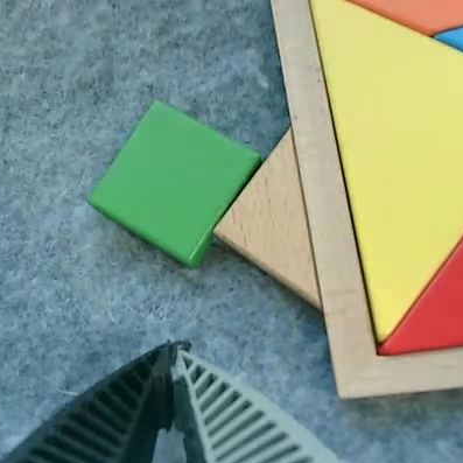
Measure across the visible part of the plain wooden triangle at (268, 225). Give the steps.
Actual size ≈ 2.3 cm
Endpoints: (216, 234), (306, 219)
Size in the image = √((306 − 216)² + (234 − 219)²) = 91 px
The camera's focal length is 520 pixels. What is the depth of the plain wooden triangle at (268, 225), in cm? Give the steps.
Distance from the camera = focal length × actual size ÷ size in the image = 520 × 2.3 ÷ 91 = 13.1 cm
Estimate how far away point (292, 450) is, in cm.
9.0
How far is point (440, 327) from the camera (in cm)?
11.8
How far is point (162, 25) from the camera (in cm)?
16.3
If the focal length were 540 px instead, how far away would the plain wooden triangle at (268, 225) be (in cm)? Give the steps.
Distance from the camera = focal length × actual size ÷ size in the image = 540 × 2.3 ÷ 91 = 13.6 cm
